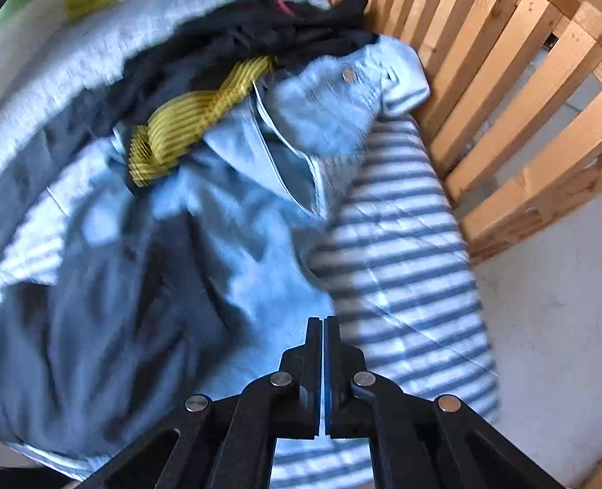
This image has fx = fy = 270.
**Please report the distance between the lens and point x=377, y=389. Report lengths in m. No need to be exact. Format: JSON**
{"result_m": 0.06}

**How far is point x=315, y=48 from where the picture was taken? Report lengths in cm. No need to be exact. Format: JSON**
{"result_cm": 29}

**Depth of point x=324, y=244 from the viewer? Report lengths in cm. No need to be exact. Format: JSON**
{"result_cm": 24}

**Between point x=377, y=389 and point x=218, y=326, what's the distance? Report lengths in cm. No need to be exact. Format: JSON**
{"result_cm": 15}

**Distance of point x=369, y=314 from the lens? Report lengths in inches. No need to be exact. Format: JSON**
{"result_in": 9}

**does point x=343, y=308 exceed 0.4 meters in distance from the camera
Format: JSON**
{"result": false}

